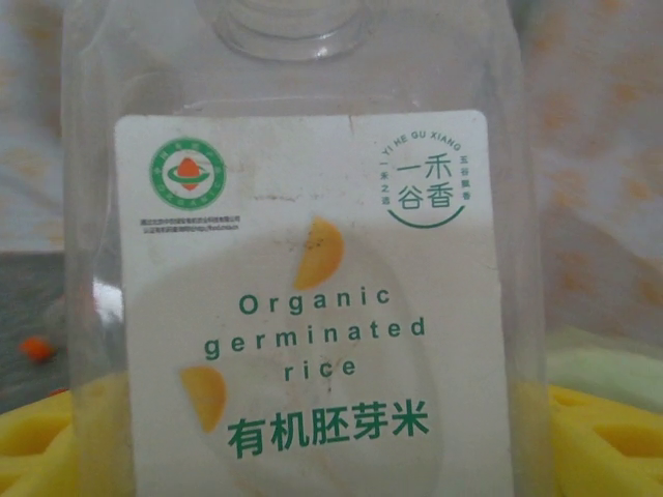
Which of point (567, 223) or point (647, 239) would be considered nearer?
point (647, 239)

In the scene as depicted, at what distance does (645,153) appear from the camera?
0.36 metres

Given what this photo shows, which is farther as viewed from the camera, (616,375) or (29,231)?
(29,231)

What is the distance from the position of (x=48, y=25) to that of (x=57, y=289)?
0.36 meters

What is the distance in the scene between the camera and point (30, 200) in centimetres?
59.3

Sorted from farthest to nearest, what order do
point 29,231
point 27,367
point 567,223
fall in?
point 29,231 → point 27,367 → point 567,223

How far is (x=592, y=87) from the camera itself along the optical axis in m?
0.41

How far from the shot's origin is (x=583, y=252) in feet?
1.40

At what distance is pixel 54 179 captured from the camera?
57.9cm

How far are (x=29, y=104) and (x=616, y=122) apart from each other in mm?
673

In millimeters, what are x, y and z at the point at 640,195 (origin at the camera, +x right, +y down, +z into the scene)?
(276, -45, 362)

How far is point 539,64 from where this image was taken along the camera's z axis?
1.600ft

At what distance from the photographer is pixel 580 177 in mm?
428

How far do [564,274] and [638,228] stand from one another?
4.08 inches

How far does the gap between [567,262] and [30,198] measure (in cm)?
72.8

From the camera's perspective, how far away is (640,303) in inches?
14.30

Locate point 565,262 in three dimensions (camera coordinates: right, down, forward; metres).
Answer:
(0.258, 0.020, 0.453)

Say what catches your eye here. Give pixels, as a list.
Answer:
- smooth clear bottle [300,290]
